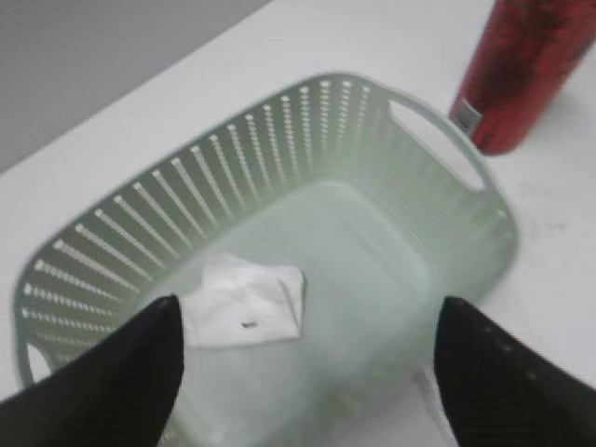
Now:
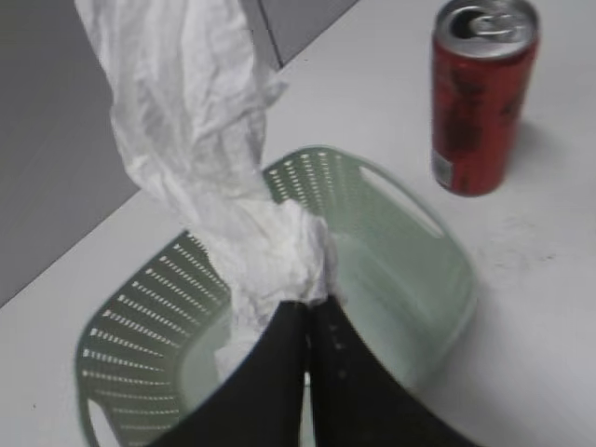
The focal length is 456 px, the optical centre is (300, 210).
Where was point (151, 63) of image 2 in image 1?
out of view
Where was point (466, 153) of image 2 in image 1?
[500, 103]
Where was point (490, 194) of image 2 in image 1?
[506, 155]
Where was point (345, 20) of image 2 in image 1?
out of view
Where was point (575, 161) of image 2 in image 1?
[595, 131]
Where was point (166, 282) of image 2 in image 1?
[138, 216]
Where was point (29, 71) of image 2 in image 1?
out of view
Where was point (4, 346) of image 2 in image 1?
out of view
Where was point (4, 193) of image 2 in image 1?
out of view
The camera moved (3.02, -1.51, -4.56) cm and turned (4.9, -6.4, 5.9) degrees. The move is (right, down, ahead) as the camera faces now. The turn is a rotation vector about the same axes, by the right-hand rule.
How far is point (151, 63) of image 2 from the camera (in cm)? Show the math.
Match in image 1: out of view, so can't triangulate
Estimated depth ~ 11.7 cm
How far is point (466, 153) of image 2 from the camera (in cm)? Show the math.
Match in image 1: (500, 103)
Lens distortion: small
With the camera's turn undone = (500, 103) rotated by (-4.9, 6.4, -5.9) degrees = (549, 115)
Shift in x = 549 - 466 = 83 px
Pixels from centre = 549 - 300 = 249 px
Depth = (focal length * move right - pixels from centre * move ahead) / shift = (456 * 3.02 - 249 * (-4.56)) / 83 = (1377.12 - (-1135.44)) / 83 = 2512.56 / 83 = 30.3 cm
